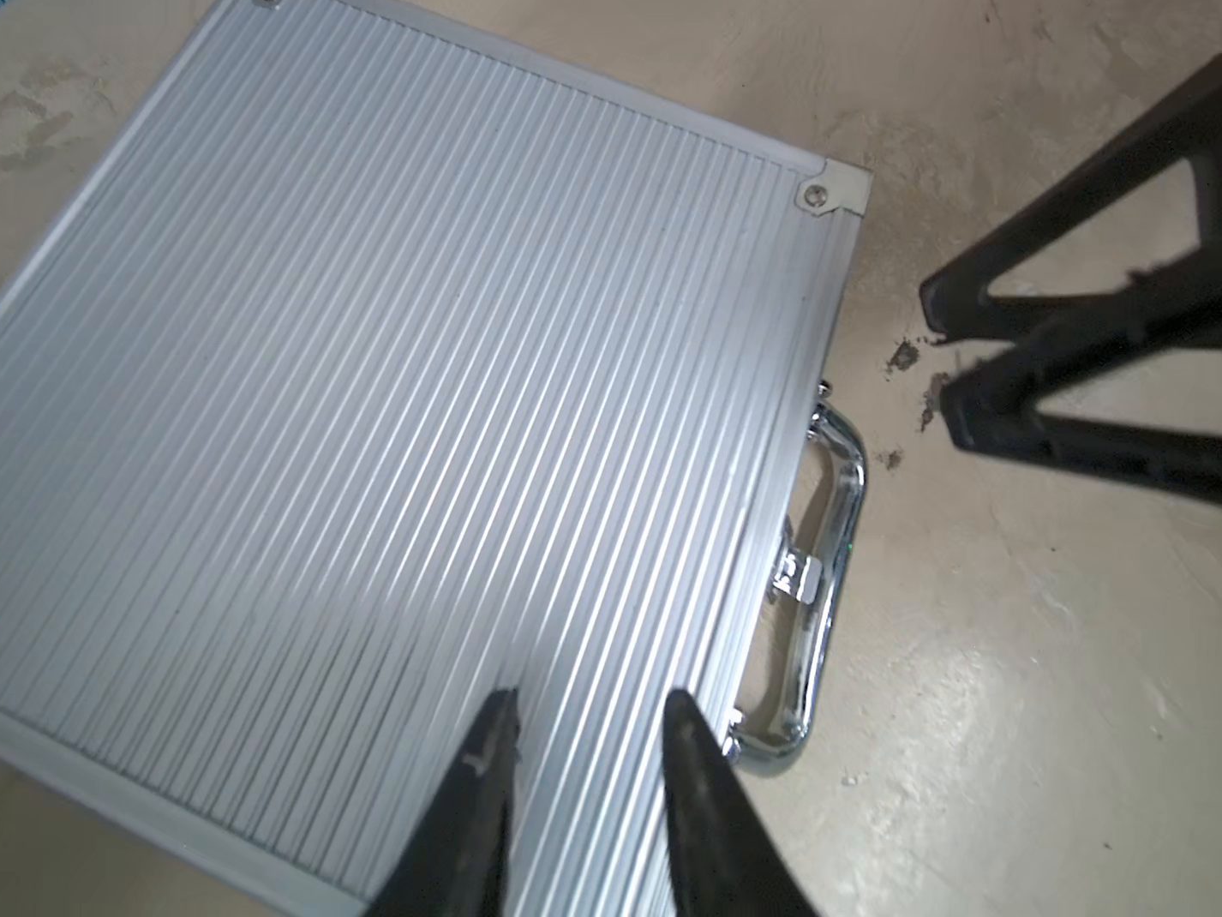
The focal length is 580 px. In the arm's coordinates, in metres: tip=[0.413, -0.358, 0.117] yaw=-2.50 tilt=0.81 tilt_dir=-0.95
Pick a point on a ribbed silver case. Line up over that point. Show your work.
Ribbed silver case: at (353, 443)
Where the gripper would land: (595, 691)
Gap right in the image ≈ -0.057 m
Gap up in the image ≈ 0.050 m
Image right, in the arm's axes = (cos(yaw), sin(yaw)) = (cos(-2.50), sin(-2.50)) = (-0.801, -0.598)
Image up, in the arm's axes = (-sin(yaw), cos(yaw)) = (0.598, -0.801)
Move = gap right * image right + gap up * image up = -0.057 * (-0.801, -0.598) + 0.050 * (0.598, -0.801) = (0.076, -0.006) m
New position = tip + move = (0.413, -0.358) + (0.076, -0.006) = (0.489, -0.364) m
Length of the move = sqrt(0.076^2 + (-0.006)^2) = 0.076 m
Lined up already (within 0.02 m)? 0.076 >= 0.02, so no
